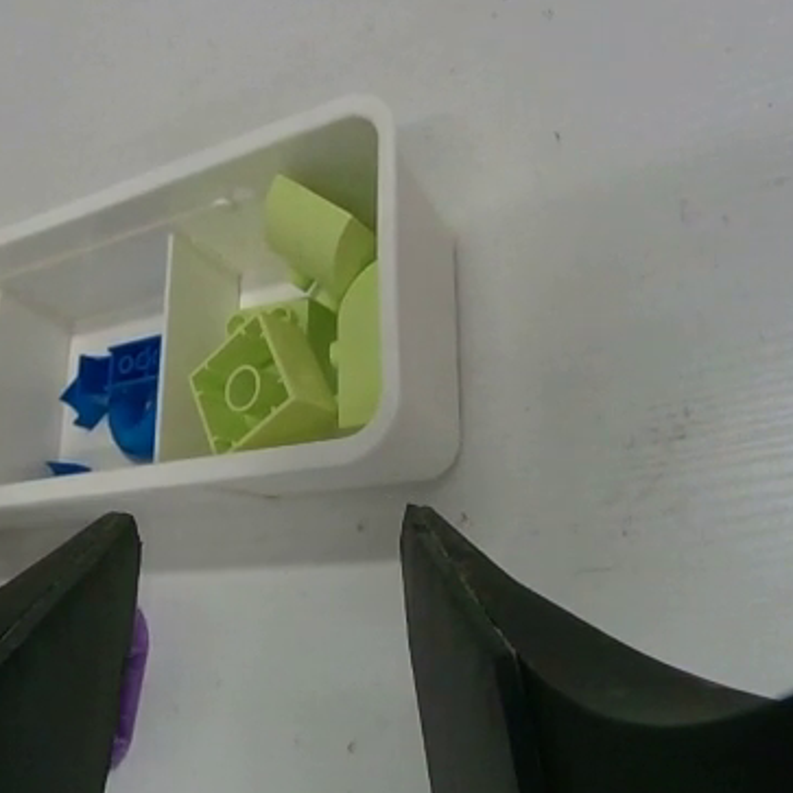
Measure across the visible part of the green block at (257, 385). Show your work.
Physical size ≈ 3.7 cm
Opposite edges: (196, 405), (319, 365)
Size in pixels = √((319 − 196)² + (405 − 365)²) = 129 px
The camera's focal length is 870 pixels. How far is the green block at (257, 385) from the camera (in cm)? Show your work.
Depth = focal length × physical size / size in pixels = 870 × 3.7 / 129 = 25.0 cm
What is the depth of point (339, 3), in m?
0.319
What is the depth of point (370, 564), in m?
0.256
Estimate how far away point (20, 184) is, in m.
0.407
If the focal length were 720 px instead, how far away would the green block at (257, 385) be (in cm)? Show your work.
Depth = focal length × physical size / size in pixels = 720 × 3.7 / 129 = 20.7 cm
